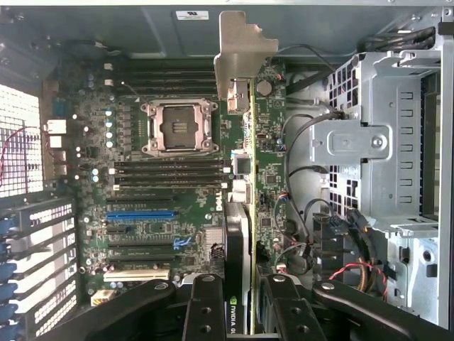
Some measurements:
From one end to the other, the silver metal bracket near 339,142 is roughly 8.6 cm.
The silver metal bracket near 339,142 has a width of 4.8 cm.
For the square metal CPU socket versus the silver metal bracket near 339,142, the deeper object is the square metal CPU socket.
